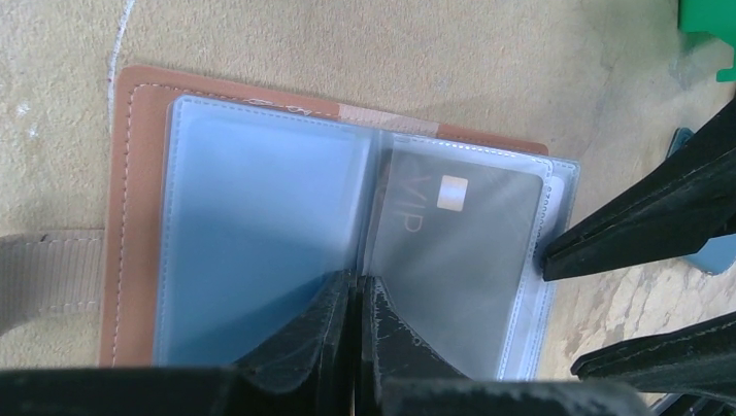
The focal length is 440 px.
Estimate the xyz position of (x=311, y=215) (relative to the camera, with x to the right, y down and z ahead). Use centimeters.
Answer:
(-1.7, 0.2, 13.5)

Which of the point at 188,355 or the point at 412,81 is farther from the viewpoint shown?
the point at 412,81

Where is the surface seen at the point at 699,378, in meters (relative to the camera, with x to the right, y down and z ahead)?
(0.088, 0.045, 0.113)

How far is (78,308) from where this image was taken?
4.50 inches

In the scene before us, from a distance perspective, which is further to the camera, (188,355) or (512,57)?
(512,57)

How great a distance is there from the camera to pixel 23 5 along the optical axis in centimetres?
9.7

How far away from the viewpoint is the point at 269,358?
3.07 inches

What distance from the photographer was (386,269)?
0.148 metres

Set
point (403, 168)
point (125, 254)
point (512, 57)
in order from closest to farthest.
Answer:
point (125, 254), point (403, 168), point (512, 57)

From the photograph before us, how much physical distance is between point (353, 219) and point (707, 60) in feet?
0.847

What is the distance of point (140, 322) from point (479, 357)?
0.107 metres

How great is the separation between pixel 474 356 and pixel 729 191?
3.58 inches

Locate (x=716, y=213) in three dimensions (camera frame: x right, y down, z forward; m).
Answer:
(0.102, 0.002, 0.125)

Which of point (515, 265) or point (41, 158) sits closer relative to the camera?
point (41, 158)

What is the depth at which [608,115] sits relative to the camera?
0.218 m

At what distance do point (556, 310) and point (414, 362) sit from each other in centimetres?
18.2

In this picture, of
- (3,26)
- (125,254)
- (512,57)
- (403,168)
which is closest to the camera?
(3,26)

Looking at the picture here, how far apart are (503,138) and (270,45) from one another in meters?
0.102

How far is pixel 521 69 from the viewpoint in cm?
17.9

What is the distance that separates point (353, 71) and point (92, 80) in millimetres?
71

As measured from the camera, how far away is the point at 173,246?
11.7 cm

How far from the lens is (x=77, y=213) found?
0.110 meters

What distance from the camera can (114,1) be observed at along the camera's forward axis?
10.5 cm
